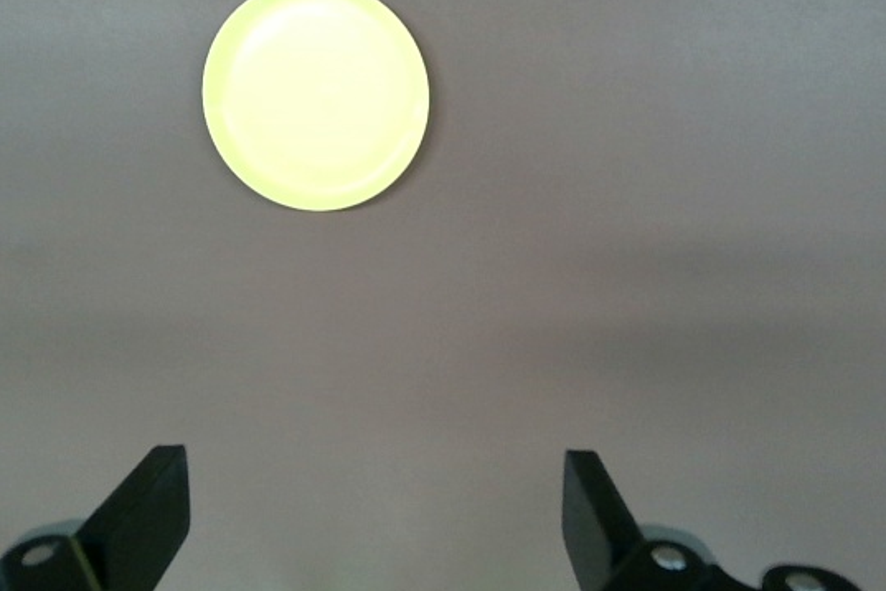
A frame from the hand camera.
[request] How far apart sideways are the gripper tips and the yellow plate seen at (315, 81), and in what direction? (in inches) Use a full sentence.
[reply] The lateral offset of the yellow plate from the gripper fingertips is 3.0 inches left.
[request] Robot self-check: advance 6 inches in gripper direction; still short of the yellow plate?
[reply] Yes.
